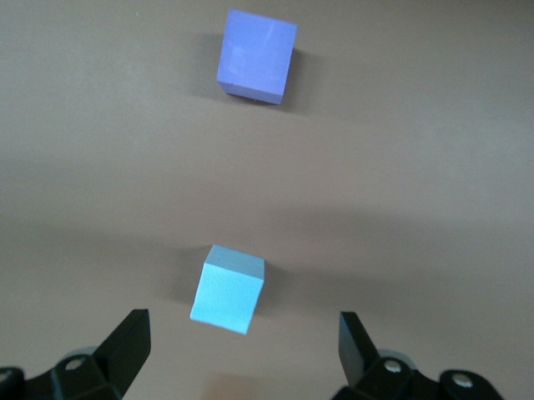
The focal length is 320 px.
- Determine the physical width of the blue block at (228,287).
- 59 millimeters
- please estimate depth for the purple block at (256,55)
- 276 millimeters
